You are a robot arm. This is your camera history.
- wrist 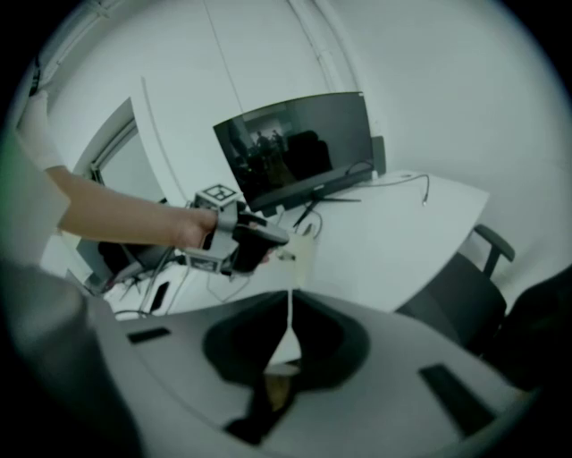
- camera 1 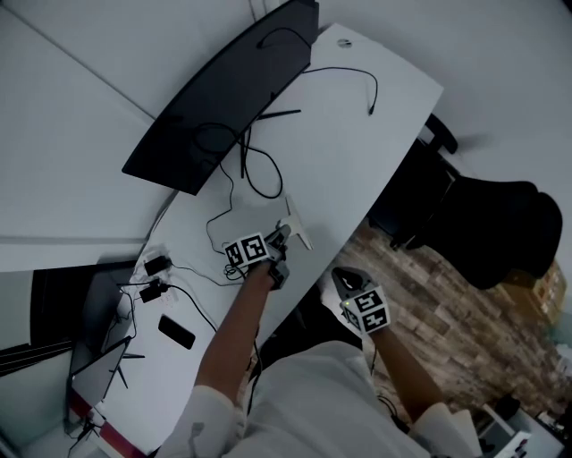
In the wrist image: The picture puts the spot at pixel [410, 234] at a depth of 308 millimeters.
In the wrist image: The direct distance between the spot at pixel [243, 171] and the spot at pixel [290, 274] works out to 389 millimeters.
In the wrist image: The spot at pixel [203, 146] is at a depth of 554 millimeters.
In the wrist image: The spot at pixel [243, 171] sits 460 millimeters from the camera.
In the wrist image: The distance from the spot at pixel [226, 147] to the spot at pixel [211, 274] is 463 millimeters.
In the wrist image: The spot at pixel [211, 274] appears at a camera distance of 447 millimeters.
